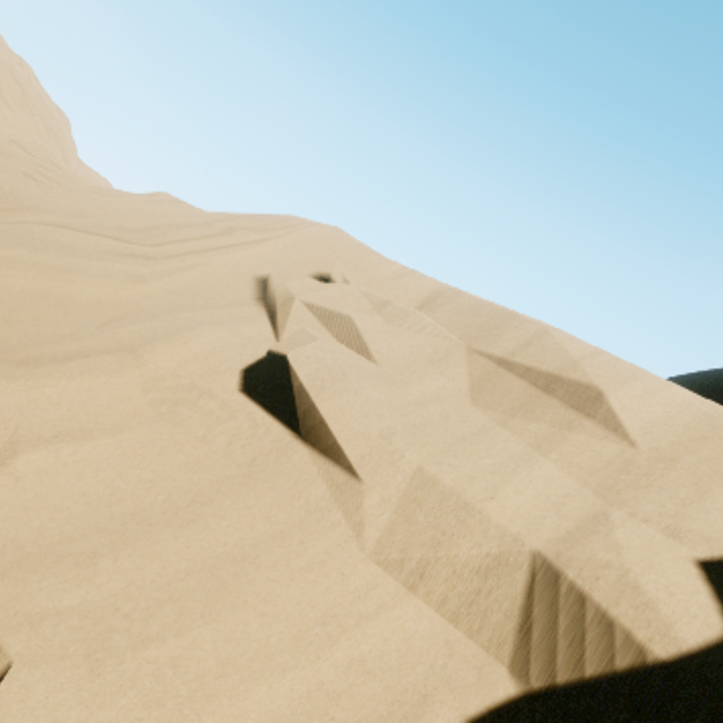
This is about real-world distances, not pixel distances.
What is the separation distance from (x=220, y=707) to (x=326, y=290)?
335 centimetres

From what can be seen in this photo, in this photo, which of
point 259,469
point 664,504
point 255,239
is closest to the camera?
point 664,504

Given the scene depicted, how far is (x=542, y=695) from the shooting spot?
2427 millimetres

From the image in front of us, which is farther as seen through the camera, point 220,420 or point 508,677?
point 220,420

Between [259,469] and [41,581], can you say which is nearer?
[41,581]

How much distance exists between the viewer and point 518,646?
258 cm

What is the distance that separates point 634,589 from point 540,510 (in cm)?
54

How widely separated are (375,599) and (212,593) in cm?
72

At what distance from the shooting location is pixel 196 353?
14.8 ft

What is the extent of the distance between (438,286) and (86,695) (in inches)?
153

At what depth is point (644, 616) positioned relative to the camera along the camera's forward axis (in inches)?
90.8

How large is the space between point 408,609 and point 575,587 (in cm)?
71

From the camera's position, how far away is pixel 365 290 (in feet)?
17.0

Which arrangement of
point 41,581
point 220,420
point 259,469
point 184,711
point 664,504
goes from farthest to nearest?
point 220,420, point 259,469, point 41,581, point 664,504, point 184,711

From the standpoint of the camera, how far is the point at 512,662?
2571mm

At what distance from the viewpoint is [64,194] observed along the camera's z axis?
789cm

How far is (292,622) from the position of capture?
280cm

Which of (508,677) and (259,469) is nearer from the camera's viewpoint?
(508,677)

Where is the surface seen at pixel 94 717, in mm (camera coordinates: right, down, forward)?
(-958, 1283, 2378)

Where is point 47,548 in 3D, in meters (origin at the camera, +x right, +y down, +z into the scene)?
(-1.46, 0.87, 3.07)

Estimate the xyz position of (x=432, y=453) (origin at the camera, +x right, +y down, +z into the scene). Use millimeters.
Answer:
(369, 470, 3340)

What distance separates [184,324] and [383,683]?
3.08 meters

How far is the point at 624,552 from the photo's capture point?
99.4 inches
